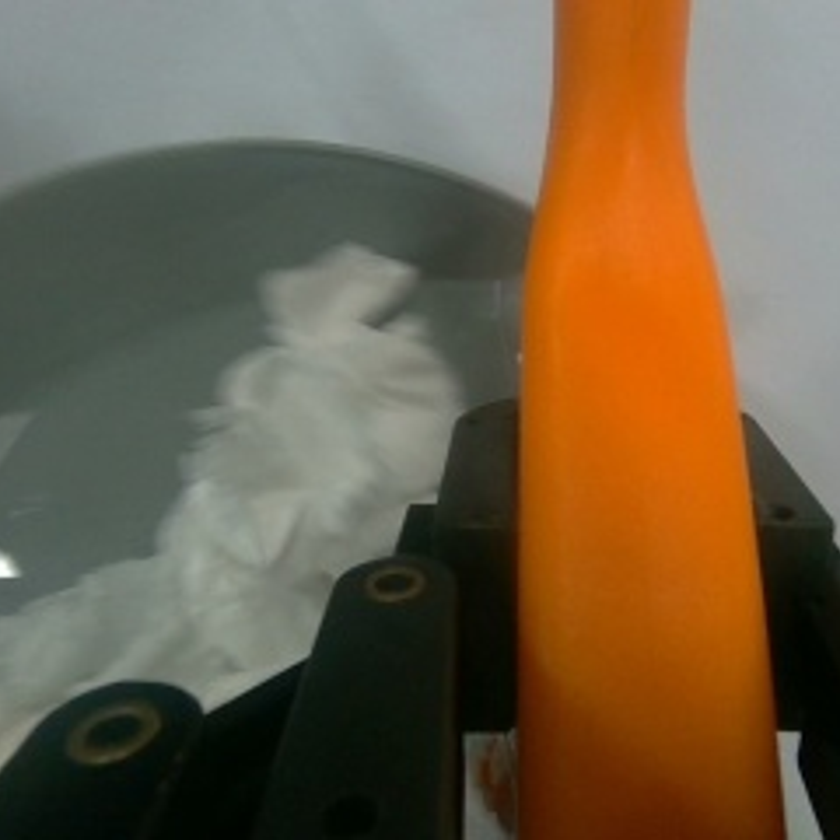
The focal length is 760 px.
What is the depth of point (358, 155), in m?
0.20
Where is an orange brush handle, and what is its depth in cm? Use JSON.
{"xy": [642, 656], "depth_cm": 7.0}
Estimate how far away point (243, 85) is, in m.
0.22
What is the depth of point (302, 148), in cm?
19.9
